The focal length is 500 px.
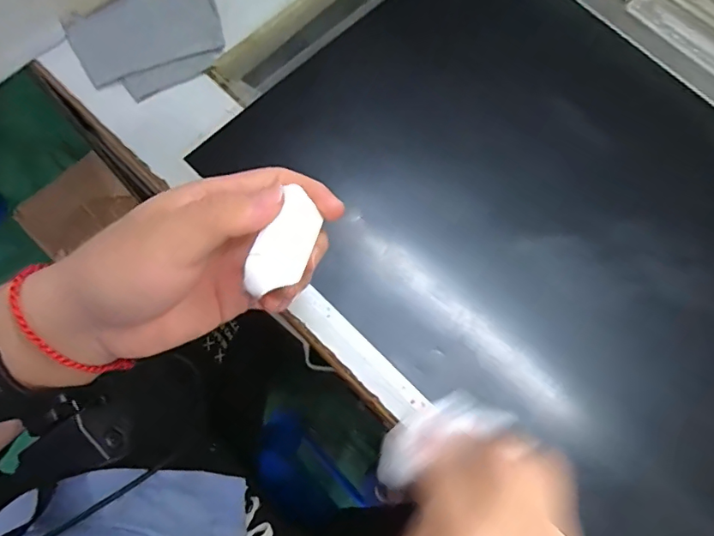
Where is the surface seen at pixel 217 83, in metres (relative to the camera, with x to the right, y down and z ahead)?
(-0.104, -0.135, 0.381)

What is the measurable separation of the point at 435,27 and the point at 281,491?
0.500 meters

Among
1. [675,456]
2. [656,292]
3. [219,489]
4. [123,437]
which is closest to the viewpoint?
[123,437]

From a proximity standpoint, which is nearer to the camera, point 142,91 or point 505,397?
point 505,397

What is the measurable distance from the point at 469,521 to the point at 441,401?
0.081 m

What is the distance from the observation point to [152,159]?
1.157 ft

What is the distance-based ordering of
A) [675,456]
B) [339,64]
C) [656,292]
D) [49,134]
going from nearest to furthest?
[675,456], [656,292], [339,64], [49,134]

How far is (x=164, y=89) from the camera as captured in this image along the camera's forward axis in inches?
14.33

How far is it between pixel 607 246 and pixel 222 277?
260 millimetres

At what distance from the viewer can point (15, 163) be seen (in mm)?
1098

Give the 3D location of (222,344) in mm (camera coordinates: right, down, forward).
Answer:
(-154, 89, 563)

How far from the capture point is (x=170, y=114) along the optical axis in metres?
0.360

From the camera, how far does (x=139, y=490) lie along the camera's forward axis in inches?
16.35

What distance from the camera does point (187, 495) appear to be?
0.438 meters

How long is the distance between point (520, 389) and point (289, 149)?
0.217m

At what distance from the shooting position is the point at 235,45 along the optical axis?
0.390 metres

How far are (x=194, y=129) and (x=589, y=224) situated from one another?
28.4cm

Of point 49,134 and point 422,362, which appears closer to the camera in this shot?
point 422,362

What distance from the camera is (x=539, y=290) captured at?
336 mm

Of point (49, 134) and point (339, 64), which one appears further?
point (49, 134)

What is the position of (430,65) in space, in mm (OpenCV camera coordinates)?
(55, -150, 391)

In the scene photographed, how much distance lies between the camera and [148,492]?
0.419m

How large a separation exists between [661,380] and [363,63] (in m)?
0.298
